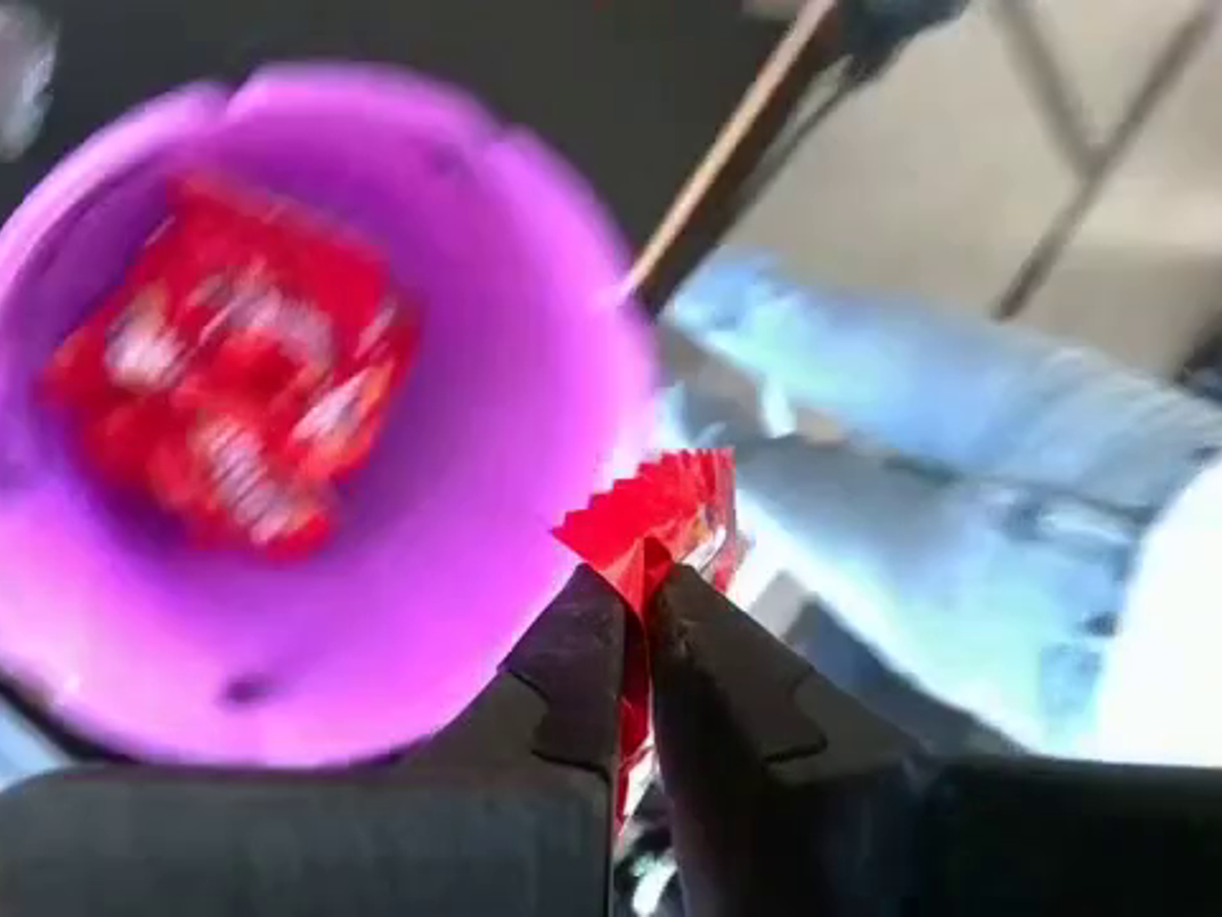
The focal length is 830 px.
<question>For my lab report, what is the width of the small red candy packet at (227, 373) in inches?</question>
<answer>3.9 in</answer>
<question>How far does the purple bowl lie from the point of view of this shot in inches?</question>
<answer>10.1 in</answer>
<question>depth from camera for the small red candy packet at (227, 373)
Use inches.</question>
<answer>10.9 in</answer>
